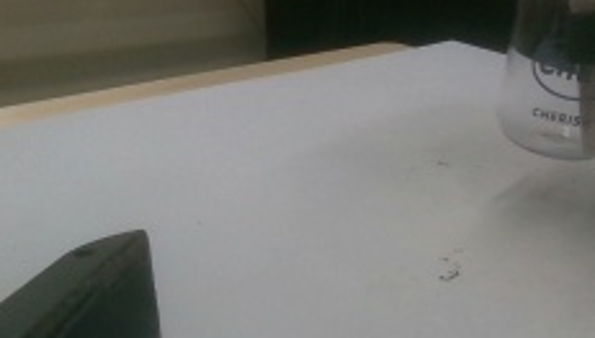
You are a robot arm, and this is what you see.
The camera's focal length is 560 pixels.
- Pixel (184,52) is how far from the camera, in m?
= 1.820
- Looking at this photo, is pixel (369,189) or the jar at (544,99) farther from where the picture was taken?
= pixel (369,189)
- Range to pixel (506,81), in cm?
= 29.6
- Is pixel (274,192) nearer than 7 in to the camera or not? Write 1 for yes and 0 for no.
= 0
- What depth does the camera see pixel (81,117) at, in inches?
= 17.0
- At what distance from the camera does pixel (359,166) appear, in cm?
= 36.8
